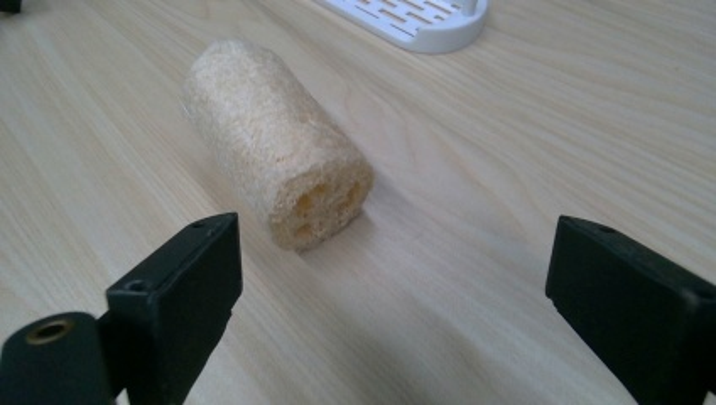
need width of the short roll
Use a full sentence.
From the image, the width of the short roll is estimated at 4.4 cm.
Length of the short roll (longest side)? Use a full sentence.
In real life, the short roll is about 9.1 cm long.
